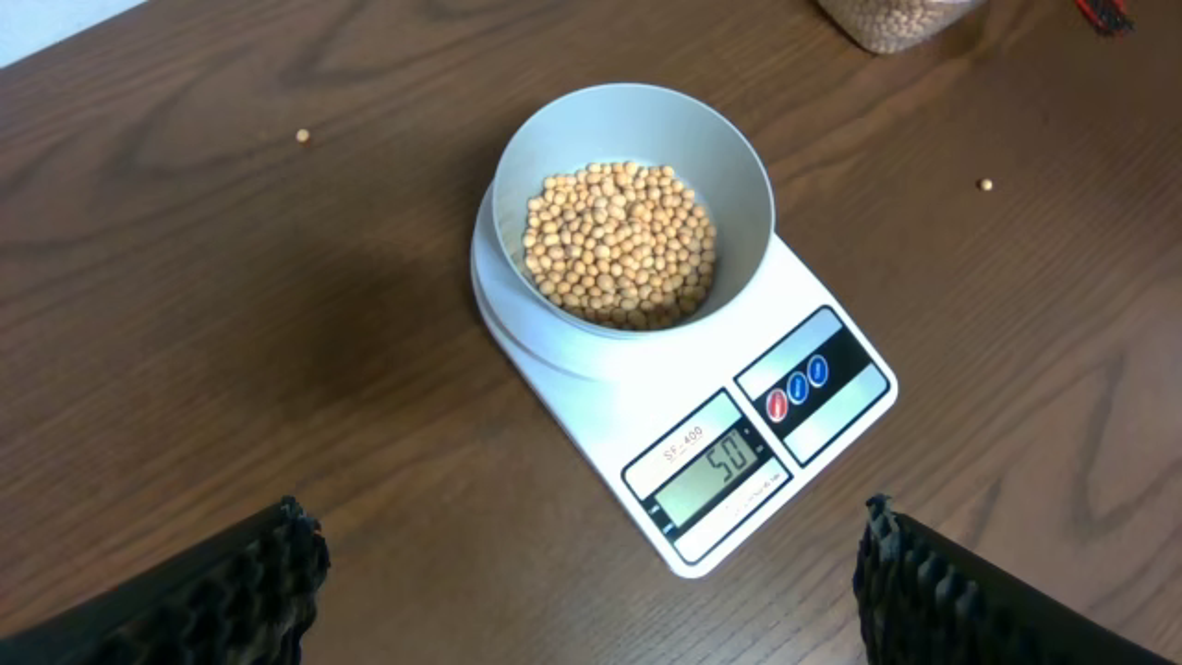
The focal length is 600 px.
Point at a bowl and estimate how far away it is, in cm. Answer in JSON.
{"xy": [638, 122], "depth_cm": 28.4}
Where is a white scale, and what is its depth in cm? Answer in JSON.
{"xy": [711, 414], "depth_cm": 29.1}
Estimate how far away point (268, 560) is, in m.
0.086
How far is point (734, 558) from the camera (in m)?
0.290
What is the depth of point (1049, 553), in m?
0.301
